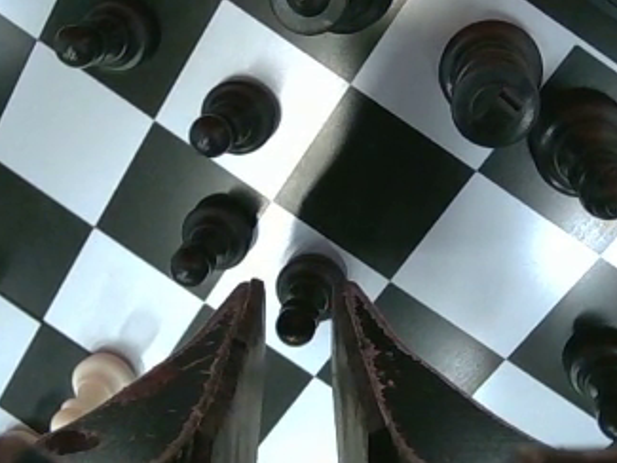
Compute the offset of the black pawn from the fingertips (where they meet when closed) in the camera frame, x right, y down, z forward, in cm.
(0.2, -0.1, 0.7)
